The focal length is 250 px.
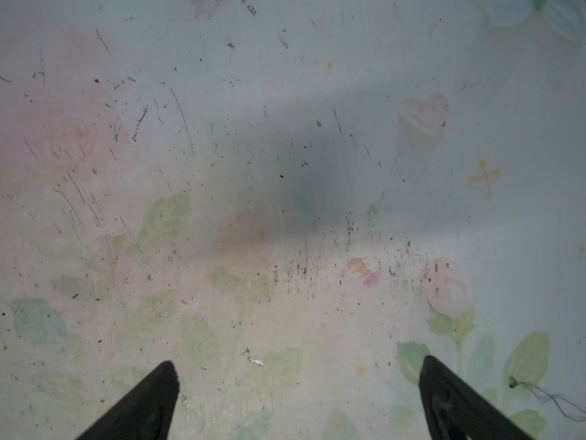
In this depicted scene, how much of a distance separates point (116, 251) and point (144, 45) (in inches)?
6.03

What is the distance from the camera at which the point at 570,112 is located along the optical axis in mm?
208

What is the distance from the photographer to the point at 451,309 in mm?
193

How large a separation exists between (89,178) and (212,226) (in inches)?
3.98

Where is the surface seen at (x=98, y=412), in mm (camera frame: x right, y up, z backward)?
(-146, -134, -180)

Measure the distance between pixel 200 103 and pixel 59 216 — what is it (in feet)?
0.442

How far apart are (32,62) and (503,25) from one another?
37.9 centimetres

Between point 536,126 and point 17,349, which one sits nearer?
point 17,349

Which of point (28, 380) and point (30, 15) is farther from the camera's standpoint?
point (30, 15)

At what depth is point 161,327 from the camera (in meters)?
0.186

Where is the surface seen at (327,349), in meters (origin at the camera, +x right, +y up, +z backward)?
(0.027, -0.094, -0.188)

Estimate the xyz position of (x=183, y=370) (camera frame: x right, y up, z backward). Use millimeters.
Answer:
(-83, -107, -184)

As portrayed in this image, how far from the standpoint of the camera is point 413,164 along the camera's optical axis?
201mm

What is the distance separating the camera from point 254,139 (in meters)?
0.199

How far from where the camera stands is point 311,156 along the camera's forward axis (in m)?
0.199

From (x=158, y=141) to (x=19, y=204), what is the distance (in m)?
0.112

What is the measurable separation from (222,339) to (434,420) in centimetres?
15.0

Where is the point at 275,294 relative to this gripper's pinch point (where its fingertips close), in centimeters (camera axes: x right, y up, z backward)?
(-1.3, 0.0, -9.7)

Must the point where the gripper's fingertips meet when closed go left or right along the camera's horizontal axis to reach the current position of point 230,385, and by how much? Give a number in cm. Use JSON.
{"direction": "left", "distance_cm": 4.7}

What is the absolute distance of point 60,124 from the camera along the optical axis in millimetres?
196

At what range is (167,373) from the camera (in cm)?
9.1

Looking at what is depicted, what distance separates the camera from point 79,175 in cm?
19.3

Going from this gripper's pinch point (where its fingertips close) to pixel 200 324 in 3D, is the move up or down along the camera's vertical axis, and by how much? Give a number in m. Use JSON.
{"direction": "down", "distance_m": 0.021}

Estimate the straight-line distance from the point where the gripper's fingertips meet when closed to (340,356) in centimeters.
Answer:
11.2
